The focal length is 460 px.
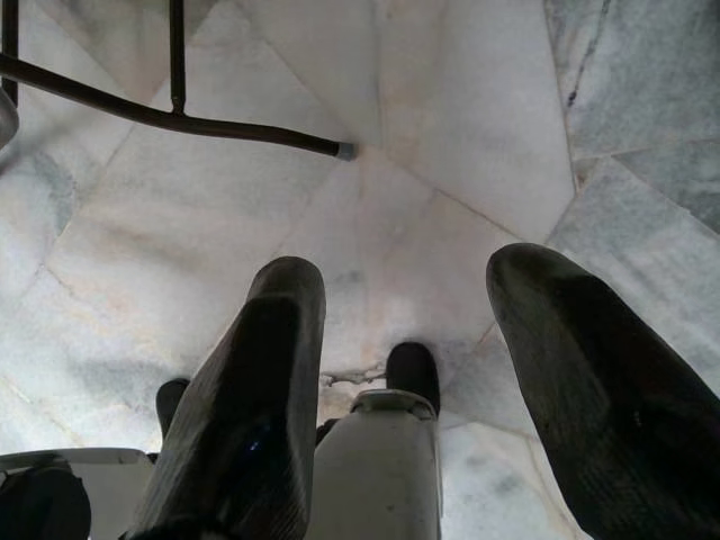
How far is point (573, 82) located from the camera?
0.631 metres

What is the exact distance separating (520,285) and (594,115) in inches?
25.53

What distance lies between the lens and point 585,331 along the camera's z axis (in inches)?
2.60

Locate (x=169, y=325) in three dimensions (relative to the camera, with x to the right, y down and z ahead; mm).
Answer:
(-290, 93, 690)

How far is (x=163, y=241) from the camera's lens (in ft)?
2.298

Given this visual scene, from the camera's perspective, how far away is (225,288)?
2.228ft

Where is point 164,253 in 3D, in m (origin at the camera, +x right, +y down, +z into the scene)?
(-0.300, -0.018, 0.699)

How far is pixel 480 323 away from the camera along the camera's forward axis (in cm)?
62.1

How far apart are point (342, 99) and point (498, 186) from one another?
0.862ft

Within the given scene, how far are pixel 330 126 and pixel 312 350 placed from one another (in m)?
0.638

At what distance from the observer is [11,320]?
2.422ft

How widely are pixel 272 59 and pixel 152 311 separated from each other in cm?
43.1

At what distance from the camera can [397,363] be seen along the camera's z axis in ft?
2.050

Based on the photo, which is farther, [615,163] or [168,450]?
[615,163]

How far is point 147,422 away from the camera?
68.4 centimetres

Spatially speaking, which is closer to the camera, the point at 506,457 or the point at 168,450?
the point at 168,450

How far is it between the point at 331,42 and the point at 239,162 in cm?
23.0

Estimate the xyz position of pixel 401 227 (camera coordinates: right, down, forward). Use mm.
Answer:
(60, -53, 647)

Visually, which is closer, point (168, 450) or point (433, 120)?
point (168, 450)

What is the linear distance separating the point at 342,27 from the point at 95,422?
71.7cm

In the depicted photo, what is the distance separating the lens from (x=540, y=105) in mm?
634
